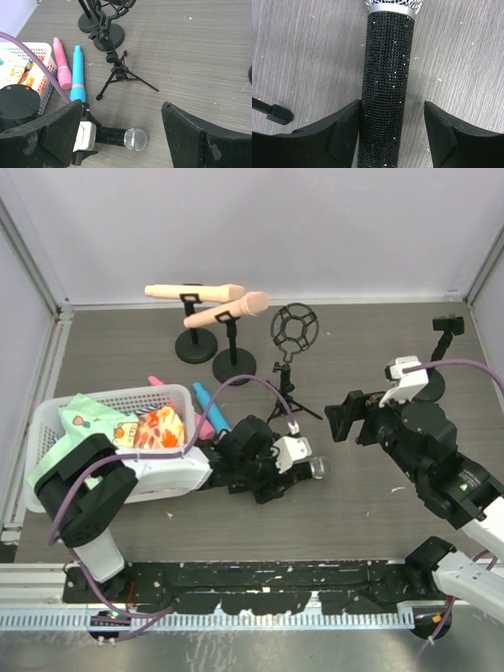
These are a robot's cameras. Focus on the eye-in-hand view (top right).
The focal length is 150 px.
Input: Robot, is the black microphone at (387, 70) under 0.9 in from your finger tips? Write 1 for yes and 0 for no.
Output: 0
